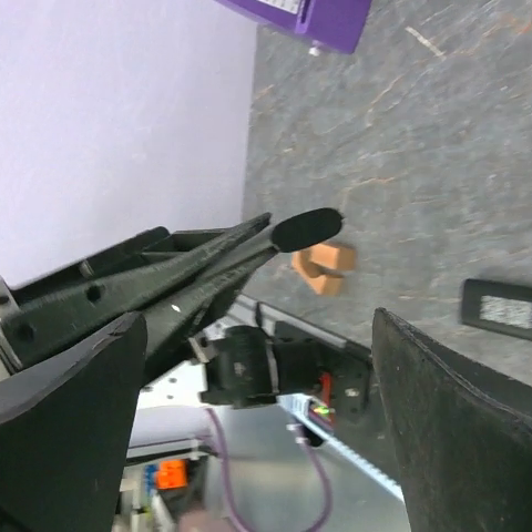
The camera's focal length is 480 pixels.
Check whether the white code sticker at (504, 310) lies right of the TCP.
yes
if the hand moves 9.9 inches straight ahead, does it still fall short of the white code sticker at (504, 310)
no
